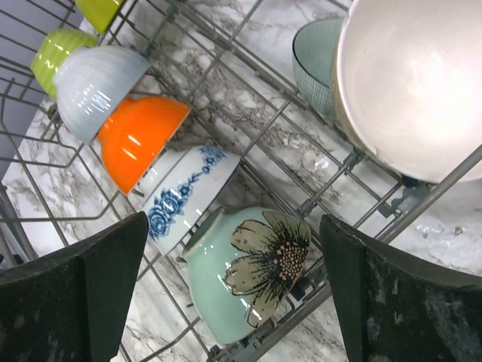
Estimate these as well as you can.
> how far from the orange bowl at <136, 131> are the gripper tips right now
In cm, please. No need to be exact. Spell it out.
seventeen centimetres
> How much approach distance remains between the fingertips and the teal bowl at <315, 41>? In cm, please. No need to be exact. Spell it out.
nineteen centimetres
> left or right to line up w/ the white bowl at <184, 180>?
left
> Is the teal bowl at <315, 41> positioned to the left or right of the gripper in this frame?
right
